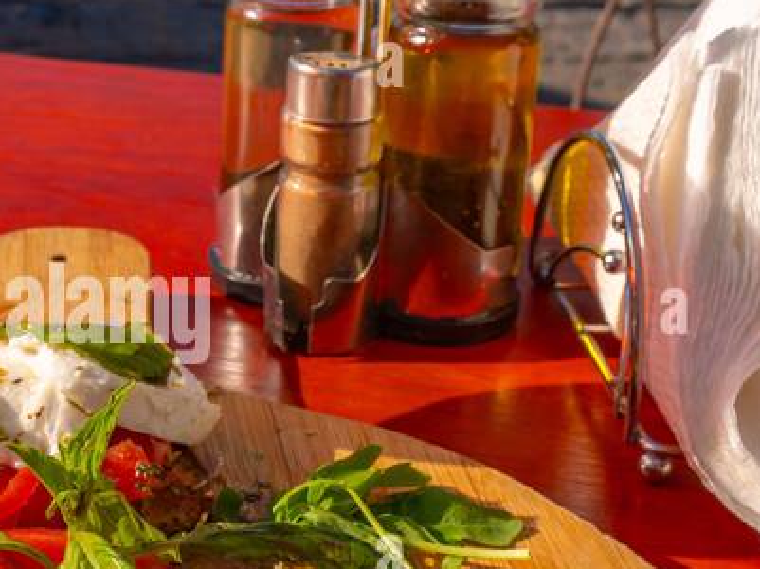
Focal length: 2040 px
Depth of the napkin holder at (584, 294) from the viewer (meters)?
0.660
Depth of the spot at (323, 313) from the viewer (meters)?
0.619
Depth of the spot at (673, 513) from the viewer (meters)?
0.557
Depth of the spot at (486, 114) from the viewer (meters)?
0.608
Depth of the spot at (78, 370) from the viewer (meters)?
0.511
